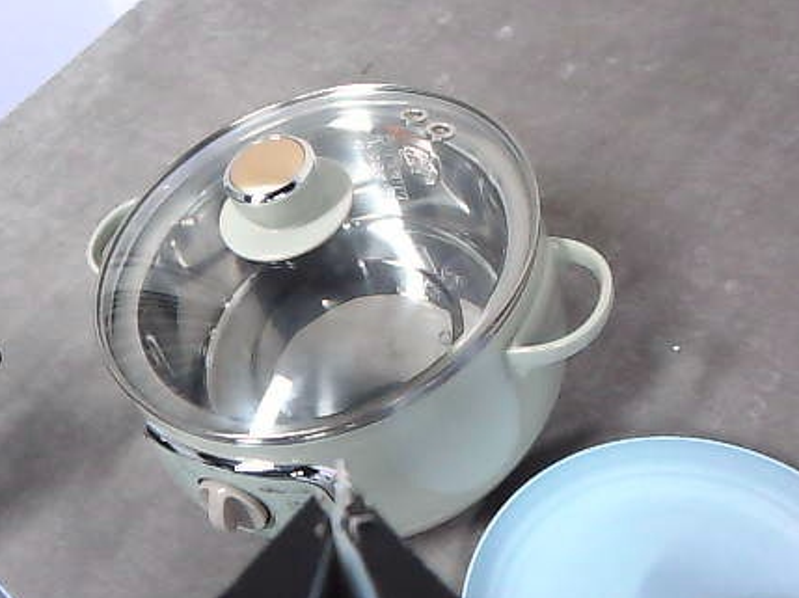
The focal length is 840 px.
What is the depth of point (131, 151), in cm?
76.3
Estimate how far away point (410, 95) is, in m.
0.470
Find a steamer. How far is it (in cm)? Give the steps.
Pixel: (472, 410)
Edges: (165, 450), (534, 175)
Span in the image = sqrt((534 - 165)**2 + (450 - 175)**2) = 460 px
Real span ~ 22.7 cm
Depth = focal length * real span / span in the image = 840 * 22.7 / 460 = 41.5 cm
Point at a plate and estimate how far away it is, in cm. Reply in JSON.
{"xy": [621, 539], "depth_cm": 43.5}
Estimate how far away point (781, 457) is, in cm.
44.0
